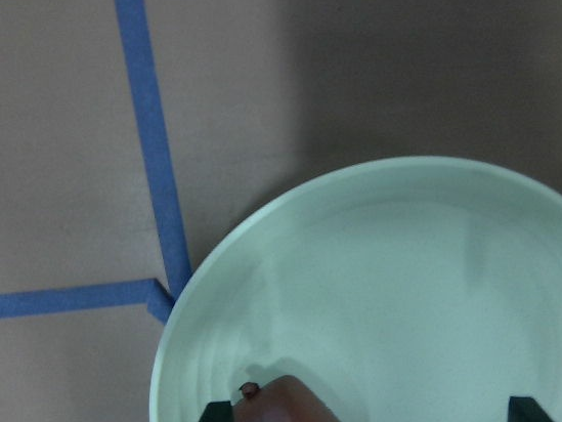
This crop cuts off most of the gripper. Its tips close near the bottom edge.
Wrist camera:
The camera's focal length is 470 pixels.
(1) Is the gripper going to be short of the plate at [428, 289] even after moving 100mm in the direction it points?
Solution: No.
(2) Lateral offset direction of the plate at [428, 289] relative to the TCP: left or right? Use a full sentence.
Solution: To center on the plate at [428, 289], the arm must translate right.
